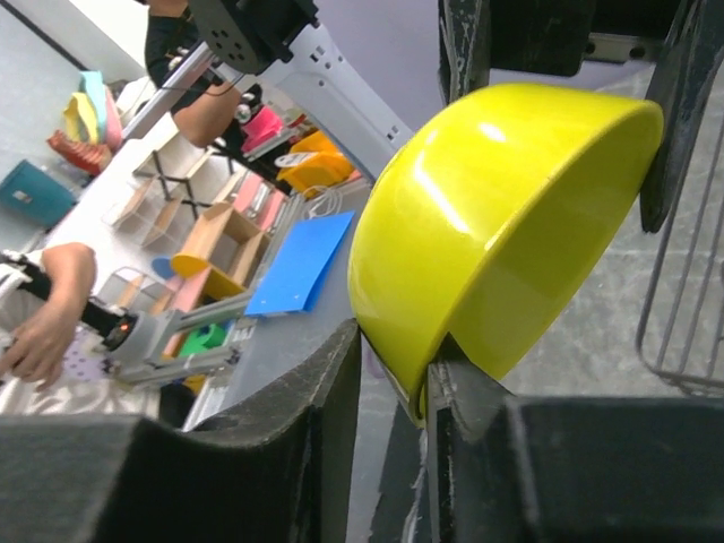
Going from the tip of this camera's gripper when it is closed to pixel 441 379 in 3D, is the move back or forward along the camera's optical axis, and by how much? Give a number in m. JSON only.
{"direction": "back", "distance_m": 0.054}

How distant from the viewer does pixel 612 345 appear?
0.44m

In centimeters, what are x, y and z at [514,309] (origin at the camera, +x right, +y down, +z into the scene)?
(6.0, 1.5, 18.9)

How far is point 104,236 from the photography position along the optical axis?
2563mm

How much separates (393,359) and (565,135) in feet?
0.22

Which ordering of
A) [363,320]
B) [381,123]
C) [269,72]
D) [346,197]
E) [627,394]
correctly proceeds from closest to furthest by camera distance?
[363,320] < [627,394] < [269,72] < [381,123] < [346,197]

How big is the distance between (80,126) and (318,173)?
95.24 inches

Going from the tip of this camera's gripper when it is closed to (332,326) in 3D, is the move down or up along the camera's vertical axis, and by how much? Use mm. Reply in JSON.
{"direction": "down", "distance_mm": 66}

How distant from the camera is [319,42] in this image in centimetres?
46.2

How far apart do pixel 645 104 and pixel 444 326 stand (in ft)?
0.24

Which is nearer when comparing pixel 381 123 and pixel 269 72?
pixel 269 72

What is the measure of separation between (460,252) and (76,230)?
9.188 feet

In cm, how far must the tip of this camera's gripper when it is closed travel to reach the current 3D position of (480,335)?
4.9

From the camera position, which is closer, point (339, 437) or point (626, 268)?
point (339, 437)

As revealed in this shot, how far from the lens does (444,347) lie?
0.11m

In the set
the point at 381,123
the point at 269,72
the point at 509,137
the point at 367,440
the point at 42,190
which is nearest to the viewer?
the point at 509,137

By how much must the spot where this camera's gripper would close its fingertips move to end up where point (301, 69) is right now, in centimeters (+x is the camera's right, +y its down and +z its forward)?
(-6.6, -20.5, 31.3)

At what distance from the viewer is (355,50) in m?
0.78

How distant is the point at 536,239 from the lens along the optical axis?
181 millimetres

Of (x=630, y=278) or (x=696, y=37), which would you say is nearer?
(x=696, y=37)

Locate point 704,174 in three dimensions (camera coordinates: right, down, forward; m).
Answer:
(0.364, -0.103, 0.482)

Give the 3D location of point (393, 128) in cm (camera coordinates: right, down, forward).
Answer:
(3.4, -15.1, 51.7)

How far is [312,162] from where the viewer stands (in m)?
1.03

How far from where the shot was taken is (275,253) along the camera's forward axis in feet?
3.42

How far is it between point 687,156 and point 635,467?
150mm

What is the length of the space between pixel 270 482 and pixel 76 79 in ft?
12.16

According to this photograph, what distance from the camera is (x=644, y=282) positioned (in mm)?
458
